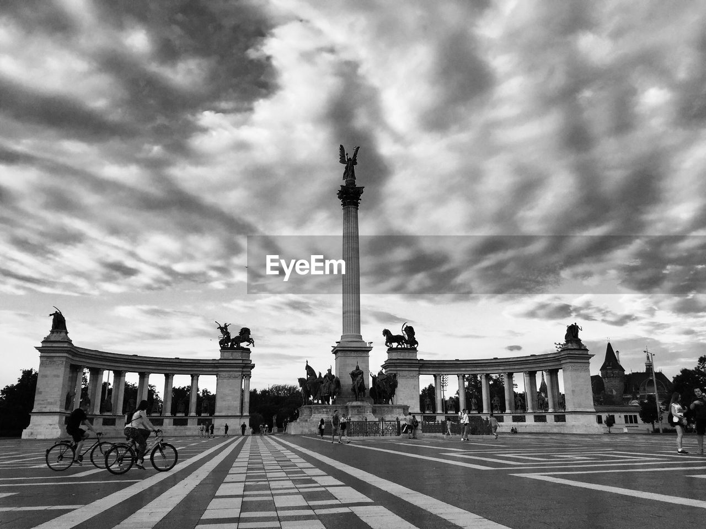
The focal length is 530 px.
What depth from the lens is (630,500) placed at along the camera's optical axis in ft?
29.8

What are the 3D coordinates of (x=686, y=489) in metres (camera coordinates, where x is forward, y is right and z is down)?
(10.30, 6.49, 4.39)

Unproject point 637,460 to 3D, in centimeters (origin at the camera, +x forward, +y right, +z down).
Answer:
(1814, 975, 672)

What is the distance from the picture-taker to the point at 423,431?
176 ft

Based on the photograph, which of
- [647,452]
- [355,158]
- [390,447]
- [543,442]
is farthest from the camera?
[355,158]

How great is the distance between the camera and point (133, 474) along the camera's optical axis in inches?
607

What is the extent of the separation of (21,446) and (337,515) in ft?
137

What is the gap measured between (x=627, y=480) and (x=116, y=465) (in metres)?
14.1

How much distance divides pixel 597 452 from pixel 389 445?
11.4m

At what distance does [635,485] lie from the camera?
11.0 meters

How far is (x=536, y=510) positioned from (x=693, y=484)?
5096mm

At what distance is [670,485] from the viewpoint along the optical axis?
1094 cm

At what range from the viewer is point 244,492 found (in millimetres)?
10914

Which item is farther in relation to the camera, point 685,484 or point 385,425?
point 385,425

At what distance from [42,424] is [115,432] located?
1080 centimetres

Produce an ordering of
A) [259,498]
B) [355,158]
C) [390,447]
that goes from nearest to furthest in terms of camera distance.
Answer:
[259,498] → [390,447] → [355,158]

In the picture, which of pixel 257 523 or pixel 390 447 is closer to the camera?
pixel 257 523

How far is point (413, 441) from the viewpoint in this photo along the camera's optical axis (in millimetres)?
36188

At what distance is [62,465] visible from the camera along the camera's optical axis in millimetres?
18531

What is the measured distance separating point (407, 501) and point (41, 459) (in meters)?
21.7

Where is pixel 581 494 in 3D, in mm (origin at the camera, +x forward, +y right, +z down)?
(9828, 4245, 4276)

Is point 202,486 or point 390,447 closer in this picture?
point 202,486

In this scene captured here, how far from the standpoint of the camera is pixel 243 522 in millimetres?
7633
